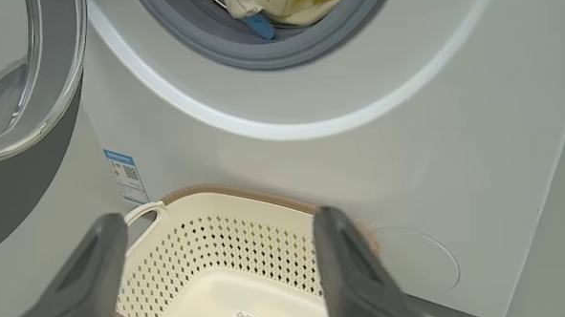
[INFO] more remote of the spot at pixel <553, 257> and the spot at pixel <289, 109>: The spot at pixel <553, 257>
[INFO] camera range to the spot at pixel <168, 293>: 23 inches
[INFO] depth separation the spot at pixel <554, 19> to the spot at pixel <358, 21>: 3 inches
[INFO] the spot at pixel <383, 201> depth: 19 inches
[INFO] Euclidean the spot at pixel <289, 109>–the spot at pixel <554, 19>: 10 inches
